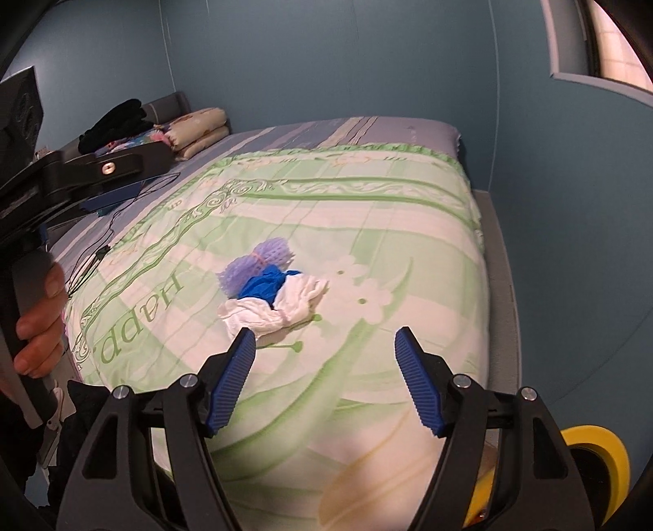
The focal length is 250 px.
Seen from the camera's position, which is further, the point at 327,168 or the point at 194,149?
the point at 194,149

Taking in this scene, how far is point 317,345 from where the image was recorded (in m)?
0.262

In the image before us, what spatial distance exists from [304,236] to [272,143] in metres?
1.017

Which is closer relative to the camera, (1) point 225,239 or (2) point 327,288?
(2) point 327,288

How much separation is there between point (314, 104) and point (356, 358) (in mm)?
1743

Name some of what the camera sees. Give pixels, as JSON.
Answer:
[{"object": "yellow bin", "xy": [604, 457]}]

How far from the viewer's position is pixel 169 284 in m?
0.395

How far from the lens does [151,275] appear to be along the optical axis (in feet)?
1.432

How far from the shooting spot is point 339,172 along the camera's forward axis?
59.5 cm

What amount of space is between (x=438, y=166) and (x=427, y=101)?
1052 millimetres

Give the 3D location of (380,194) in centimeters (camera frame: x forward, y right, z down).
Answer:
(47.2, 10.7, -14.0)

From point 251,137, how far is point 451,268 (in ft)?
5.245

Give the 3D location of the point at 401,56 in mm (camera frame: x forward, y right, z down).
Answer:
(1054, 448, -1249)

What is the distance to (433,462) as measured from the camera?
15.9cm

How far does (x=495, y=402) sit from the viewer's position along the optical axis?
6.5 centimetres

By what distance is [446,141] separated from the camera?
91.4 cm

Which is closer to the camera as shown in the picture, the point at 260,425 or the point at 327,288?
the point at 260,425

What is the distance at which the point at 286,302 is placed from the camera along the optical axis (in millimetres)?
289
